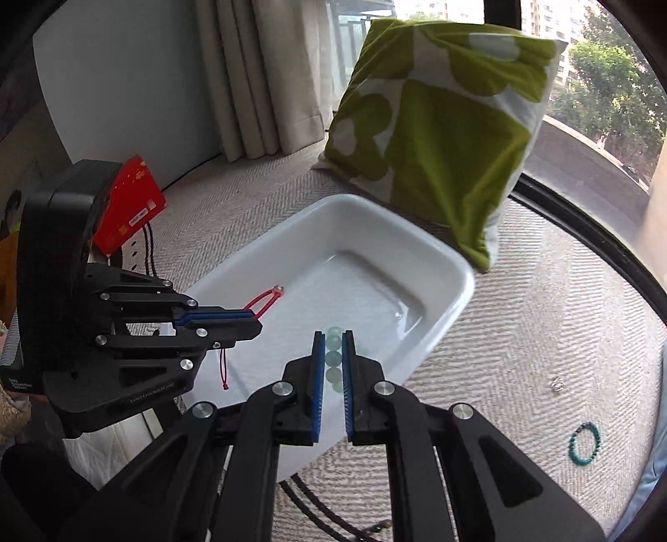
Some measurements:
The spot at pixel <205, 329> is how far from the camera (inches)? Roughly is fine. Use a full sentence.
From the viewpoint of this photo, the spot at pixel <205, 329> is 6 inches away.
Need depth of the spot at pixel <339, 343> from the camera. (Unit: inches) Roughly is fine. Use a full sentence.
Along the camera's viewing axis, the spot at pixel <339, 343> is 5 inches out.
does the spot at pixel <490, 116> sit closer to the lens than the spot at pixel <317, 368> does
No
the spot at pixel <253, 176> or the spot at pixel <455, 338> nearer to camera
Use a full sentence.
Looking at the spot at pixel <253, 176> and the spot at pixel <455, 338>, the camera sits closer to the spot at pixel <455, 338>.
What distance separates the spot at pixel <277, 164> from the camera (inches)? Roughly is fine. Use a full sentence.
The camera sees the spot at pixel <277, 164> at a depth of 21 inches.
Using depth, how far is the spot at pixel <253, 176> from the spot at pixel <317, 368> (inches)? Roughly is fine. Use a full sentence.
A string stretched from the spot at pixel <253, 176> to the spot at pixel <317, 368> would measure 21 inches.
